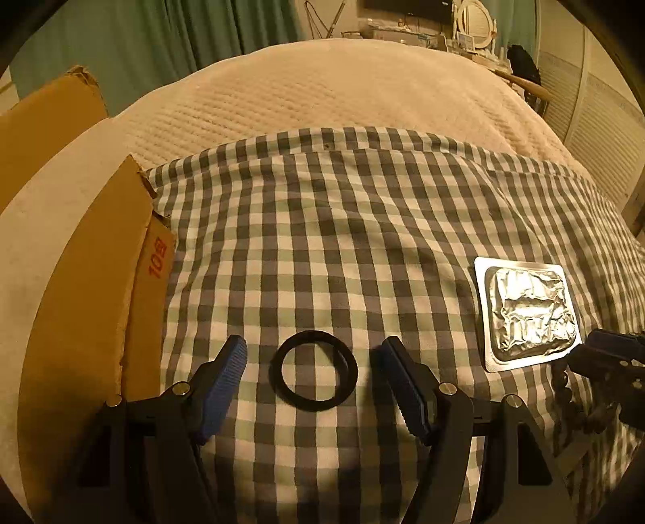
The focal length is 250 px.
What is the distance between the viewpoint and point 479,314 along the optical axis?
11.7 cm

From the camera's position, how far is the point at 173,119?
8.63 inches

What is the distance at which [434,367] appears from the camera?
0.109 metres

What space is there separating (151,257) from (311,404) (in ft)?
0.407

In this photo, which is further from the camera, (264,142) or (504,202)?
(264,142)

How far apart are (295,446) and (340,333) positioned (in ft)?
0.194

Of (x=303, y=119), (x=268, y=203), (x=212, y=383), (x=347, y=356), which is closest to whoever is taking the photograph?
(x=212, y=383)

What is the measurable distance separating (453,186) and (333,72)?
0.677 ft

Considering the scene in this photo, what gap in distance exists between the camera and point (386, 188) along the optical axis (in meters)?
0.165

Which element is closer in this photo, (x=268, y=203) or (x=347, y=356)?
(x=347, y=356)

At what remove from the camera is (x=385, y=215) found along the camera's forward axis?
15.4 centimetres

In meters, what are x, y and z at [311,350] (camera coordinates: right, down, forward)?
(-0.001, 0.036, 0.116)

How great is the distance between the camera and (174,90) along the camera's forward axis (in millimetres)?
251

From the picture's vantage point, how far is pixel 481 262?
0.431 ft

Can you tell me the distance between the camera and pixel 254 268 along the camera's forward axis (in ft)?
0.469

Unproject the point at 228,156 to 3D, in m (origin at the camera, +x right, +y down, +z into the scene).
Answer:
(-0.074, -0.103, 0.191)

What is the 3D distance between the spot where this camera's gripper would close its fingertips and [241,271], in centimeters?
5.7

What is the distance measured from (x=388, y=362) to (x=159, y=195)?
23.3 centimetres

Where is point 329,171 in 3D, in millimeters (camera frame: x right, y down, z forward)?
(12, -77, 174)

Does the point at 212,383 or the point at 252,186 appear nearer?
the point at 212,383

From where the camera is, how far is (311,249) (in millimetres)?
147

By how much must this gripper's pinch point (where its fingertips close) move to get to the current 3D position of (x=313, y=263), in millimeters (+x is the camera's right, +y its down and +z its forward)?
(0, -42, 12)

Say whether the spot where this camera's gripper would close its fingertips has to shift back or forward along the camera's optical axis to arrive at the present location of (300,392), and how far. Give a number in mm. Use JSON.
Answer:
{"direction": "back", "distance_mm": 26}

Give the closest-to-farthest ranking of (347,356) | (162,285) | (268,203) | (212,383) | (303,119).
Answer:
(212,383), (347,356), (162,285), (268,203), (303,119)

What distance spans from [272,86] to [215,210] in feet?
0.559

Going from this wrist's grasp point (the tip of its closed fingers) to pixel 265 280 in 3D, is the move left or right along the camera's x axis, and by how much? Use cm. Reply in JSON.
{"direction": "left", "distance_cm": 2.6}

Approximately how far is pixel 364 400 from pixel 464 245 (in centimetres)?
11.4
